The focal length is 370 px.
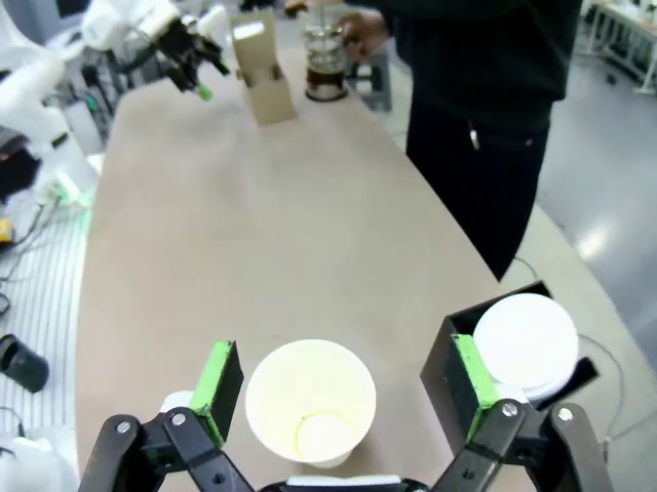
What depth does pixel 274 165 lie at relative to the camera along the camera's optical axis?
25.96 inches

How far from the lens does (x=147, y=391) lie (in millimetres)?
405

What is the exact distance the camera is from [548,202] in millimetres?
1800

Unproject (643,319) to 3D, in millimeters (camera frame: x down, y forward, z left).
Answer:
(311, 1288, -1475)

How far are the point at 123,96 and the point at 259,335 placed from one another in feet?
3.062

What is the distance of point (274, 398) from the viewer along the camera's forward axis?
27.1cm

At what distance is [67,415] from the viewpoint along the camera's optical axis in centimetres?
51.6

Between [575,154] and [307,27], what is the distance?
7.279ft

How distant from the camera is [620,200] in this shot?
1791 millimetres

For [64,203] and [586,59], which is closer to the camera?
[64,203]

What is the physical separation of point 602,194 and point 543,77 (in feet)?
6.198

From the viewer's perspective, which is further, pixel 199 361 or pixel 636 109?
pixel 636 109

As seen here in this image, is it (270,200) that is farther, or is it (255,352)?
(270,200)

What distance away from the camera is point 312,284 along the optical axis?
494mm

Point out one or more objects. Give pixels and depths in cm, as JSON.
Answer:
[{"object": "cup", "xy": [307, 395], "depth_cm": 30.3}]

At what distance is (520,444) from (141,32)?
75.5 cm

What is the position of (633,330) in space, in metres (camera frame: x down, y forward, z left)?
(0.351, 1.262, -1.380)

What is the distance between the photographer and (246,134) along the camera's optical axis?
0.733 metres
